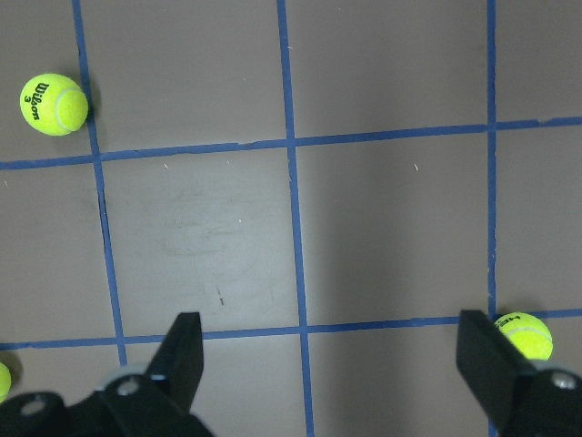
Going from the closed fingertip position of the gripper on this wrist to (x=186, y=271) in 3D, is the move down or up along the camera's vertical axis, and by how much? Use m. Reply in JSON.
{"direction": "down", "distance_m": 0.031}

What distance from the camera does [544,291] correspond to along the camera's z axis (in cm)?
53.6

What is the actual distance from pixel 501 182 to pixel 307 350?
321mm

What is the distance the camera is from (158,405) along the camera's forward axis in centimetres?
9.2

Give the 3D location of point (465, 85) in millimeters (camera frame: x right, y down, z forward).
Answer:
(197, -156, 503)

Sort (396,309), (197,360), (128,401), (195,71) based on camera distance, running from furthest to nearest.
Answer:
(396,309), (195,71), (197,360), (128,401)

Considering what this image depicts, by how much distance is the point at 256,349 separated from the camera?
0.56 metres

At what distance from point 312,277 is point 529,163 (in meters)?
0.30

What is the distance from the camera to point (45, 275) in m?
0.55

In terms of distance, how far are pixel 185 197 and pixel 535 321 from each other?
1.455 ft

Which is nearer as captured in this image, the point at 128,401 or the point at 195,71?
the point at 128,401

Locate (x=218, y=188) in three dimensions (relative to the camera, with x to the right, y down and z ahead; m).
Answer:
(-0.099, -0.036, 0.527)

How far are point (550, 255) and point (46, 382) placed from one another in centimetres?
67.7

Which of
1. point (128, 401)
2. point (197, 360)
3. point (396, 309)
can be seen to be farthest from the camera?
point (396, 309)

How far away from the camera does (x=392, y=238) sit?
0.53 meters

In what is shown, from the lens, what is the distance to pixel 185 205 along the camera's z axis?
1.742 feet

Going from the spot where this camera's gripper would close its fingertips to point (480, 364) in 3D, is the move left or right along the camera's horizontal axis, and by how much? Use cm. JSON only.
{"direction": "right", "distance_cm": 4.2}

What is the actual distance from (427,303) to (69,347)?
47.2 cm

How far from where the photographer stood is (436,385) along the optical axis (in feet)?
1.83

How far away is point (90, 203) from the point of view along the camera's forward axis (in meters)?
0.53

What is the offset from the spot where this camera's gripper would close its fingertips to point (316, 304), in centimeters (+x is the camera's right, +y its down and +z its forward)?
(1.2, 7.4, 38.6)

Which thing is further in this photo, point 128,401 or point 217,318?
point 217,318

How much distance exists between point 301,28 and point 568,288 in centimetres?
46.0

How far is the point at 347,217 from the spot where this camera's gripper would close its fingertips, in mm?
375

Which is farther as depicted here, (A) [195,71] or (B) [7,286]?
(B) [7,286]

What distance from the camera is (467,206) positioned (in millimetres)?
523

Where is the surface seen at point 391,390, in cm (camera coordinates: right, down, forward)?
(12.2, 22.8, 56.0)
